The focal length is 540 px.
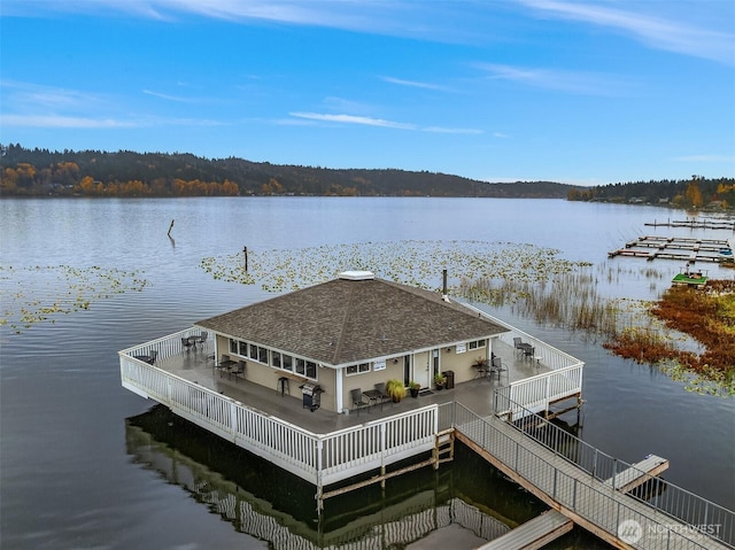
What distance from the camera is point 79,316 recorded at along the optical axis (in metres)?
32.5

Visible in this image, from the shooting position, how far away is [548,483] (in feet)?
43.8

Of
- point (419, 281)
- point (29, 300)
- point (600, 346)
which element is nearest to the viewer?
point (600, 346)

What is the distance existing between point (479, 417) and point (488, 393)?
93.6 inches

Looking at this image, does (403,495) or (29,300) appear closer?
(403,495)

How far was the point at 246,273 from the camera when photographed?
5006 centimetres

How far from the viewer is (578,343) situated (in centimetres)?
2842

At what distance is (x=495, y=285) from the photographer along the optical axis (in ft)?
148

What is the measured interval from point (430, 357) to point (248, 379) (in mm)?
6272

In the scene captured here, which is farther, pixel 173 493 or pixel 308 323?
pixel 308 323

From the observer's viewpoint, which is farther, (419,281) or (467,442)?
(419,281)

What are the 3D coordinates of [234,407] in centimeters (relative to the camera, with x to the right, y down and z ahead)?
(-370, 368, 1515)

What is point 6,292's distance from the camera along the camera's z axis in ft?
128

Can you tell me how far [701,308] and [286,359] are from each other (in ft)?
102

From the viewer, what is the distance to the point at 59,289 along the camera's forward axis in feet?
132

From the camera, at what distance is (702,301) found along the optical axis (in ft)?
125

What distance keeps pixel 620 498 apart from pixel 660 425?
738 centimetres

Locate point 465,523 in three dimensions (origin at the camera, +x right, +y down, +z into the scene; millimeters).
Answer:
(2457, 6208, 13609)

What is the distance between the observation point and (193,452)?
55.3 feet

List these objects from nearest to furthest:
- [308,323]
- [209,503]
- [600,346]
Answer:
[209,503] → [308,323] → [600,346]

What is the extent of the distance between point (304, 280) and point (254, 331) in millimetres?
29299

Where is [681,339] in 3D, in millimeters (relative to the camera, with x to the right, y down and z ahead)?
(16669, 3413, 28859)

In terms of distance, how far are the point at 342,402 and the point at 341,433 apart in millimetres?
2762
